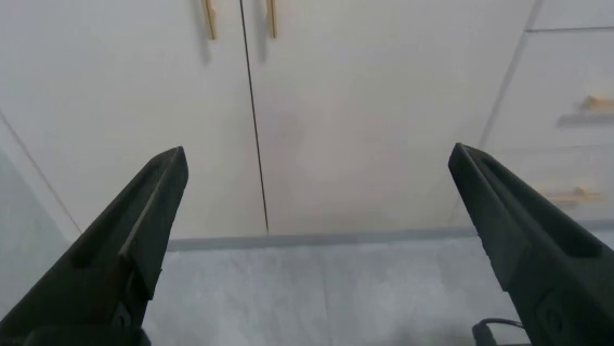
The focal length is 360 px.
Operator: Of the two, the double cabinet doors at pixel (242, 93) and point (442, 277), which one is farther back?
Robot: point (442, 277)
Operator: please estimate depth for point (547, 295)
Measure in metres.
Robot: 0.082 m
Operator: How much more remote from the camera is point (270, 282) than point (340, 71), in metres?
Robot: 0.318 m
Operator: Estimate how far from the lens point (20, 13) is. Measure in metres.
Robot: 0.422 m
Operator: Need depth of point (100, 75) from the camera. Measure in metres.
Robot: 0.488 m
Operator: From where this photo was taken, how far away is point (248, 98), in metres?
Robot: 0.539 m
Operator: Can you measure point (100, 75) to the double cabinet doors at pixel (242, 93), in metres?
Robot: 0.203 m
